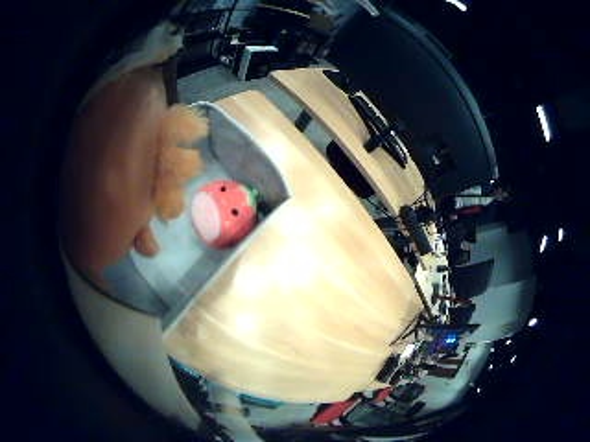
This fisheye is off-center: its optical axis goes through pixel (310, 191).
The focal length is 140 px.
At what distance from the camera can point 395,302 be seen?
0.460m

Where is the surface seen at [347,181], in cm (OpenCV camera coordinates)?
(26.2, -13.5, 87.3)

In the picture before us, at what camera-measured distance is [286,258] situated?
1.042 feet

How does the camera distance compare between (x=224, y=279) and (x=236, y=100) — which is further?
(x=236, y=100)

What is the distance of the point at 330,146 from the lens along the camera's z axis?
2.910 feet

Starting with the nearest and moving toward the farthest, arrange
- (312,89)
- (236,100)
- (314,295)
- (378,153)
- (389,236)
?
1. (314,295)
2. (236,100)
3. (312,89)
4. (378,153)
5. (389,236)

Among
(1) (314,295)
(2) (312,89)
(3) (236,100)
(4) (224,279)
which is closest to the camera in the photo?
(4) (224,279)

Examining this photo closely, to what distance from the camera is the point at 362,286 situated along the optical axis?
39.8cm

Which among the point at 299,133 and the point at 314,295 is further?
the point at 299,133

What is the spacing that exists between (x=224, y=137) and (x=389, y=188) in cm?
56.6

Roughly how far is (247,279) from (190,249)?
136 millimetres

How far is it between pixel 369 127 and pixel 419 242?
55.2cm

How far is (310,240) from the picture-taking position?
0.360 meters

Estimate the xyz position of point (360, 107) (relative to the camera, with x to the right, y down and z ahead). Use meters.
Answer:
(0.255, -0.453, 0.554)

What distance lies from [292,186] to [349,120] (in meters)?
0.385

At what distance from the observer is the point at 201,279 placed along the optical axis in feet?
0.558

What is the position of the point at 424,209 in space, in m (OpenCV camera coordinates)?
(0.480, 0.028, 0.454)

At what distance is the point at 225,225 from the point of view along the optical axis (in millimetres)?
194

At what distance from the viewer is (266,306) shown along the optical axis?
10.32 inches

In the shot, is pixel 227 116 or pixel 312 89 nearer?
pixel 227 116

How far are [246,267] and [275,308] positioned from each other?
0.121m

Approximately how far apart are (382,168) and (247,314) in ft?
2.134

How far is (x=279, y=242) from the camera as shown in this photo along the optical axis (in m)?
0.321
